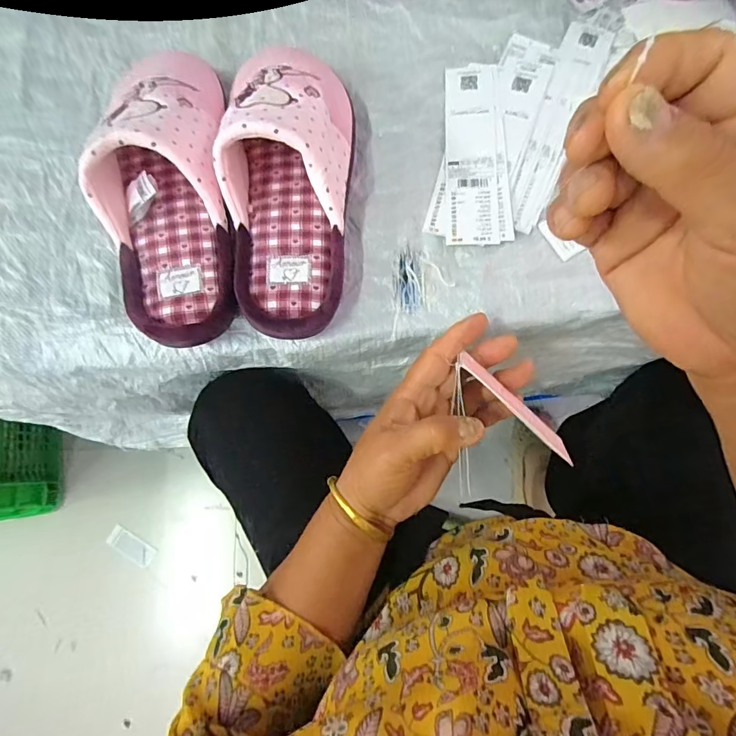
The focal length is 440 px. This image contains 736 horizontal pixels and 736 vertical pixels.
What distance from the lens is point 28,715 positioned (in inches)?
30.31

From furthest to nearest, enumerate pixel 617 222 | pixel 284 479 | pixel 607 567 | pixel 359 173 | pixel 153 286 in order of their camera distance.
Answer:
pixel 284 479 → pixel 359 173 → pixel 153 286 → pixel 607 567 → pixel 617 222

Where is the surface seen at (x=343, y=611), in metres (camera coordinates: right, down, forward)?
(-0.017, 0.172, 0.309)

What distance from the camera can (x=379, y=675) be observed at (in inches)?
9.00

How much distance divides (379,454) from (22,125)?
443mm

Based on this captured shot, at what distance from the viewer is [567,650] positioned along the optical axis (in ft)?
0.725

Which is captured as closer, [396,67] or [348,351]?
[348,351]

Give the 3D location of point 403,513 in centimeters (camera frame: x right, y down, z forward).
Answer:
(2.6, 10.7, 32.3)

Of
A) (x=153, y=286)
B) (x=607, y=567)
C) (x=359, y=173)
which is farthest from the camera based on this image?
(x=359, y=173)

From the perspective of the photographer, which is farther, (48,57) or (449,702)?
(48,57)

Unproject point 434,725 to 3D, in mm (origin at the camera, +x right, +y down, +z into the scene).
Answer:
(29, 157, 193)

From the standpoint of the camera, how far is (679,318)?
18.0 cm

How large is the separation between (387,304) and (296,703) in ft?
0.949

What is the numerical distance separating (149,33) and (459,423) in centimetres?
47.7

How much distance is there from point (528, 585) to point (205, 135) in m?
0.388

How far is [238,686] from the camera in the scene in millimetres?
280

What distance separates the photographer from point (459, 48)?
0.426m

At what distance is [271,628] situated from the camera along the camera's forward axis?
29.3 centimetres

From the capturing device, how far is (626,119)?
0.138 m

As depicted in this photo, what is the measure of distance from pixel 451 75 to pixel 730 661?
0.471 m

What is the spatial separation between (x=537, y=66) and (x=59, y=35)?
455 millimetres

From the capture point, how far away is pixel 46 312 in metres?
0.361

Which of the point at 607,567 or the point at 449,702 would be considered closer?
the point at 449,702
